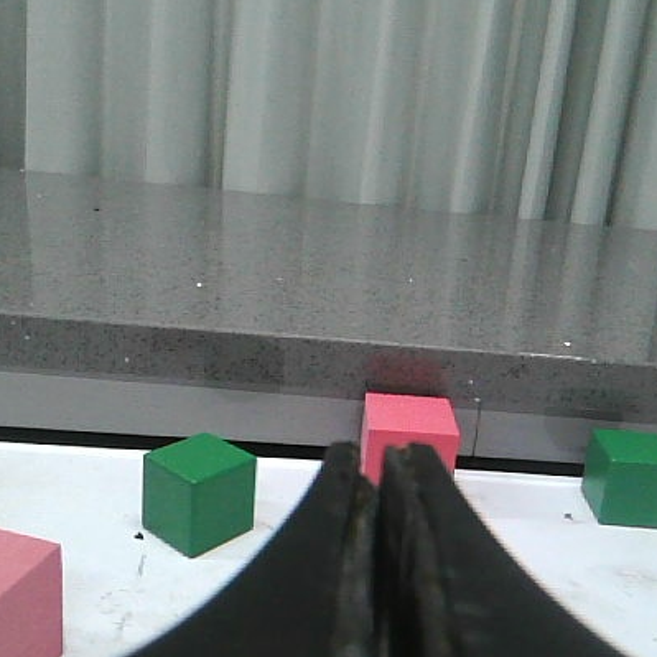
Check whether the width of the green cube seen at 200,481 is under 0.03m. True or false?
False.
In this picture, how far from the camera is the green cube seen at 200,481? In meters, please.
0.456
